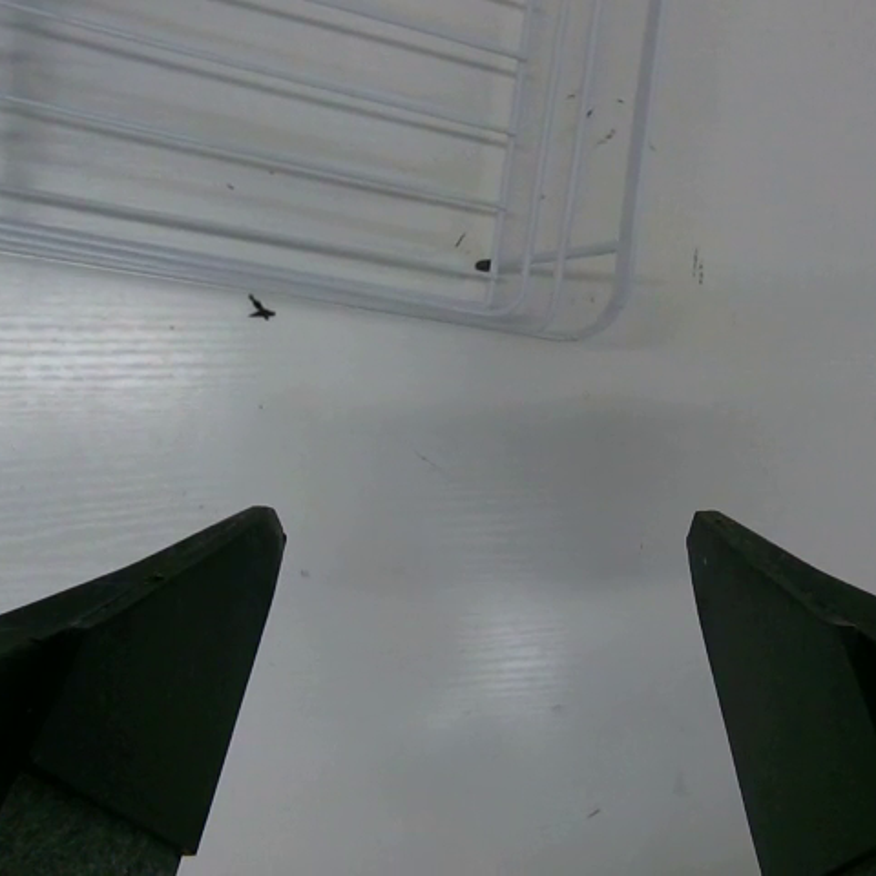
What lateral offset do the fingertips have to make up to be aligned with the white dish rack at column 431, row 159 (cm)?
2.9 centimetres left
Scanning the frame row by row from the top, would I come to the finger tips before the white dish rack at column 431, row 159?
no
